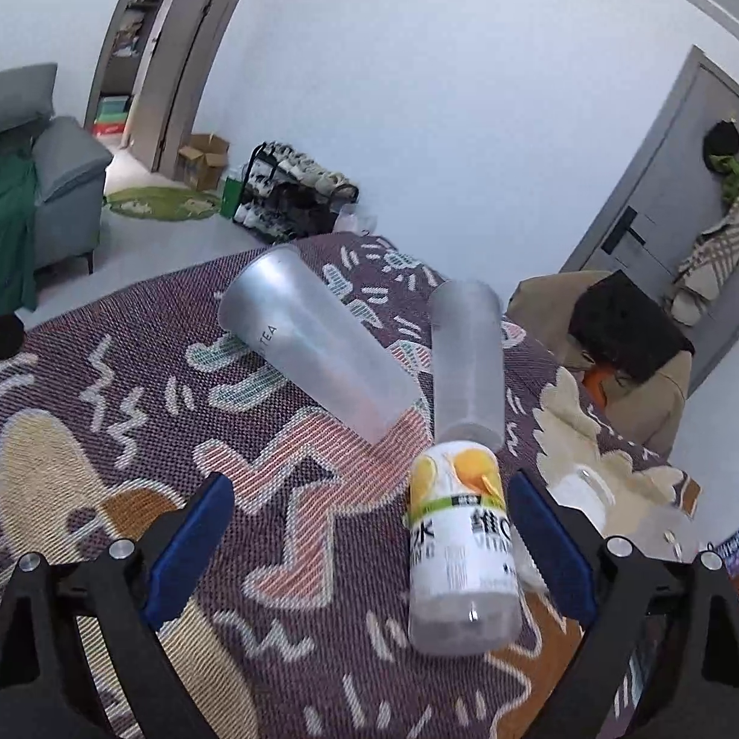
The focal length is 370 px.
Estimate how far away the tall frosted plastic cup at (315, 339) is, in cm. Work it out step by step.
Actual span ≈ 15.1 cm
Edges: (241, 272), (400, 416)
Apparent span = sqrt((400 - 241)^2 + (416 - 272)^2) = 215 px
Distance from the camera = focal length * actual span / apparent span = 370 * 15.1 / 215 = 26.0 cm
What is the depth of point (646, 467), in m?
0.375
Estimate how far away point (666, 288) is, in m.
1.181
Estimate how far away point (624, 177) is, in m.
1.119
